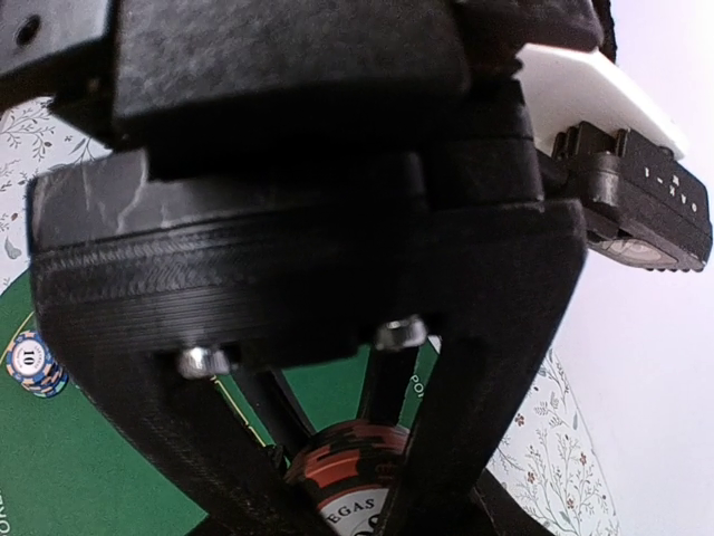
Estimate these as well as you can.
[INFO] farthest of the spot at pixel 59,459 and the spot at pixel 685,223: The spot at pixel 59,459.
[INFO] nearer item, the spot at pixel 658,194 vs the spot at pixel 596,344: The spot at pixel 658,194.
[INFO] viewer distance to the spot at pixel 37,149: 29.9 centimeters.
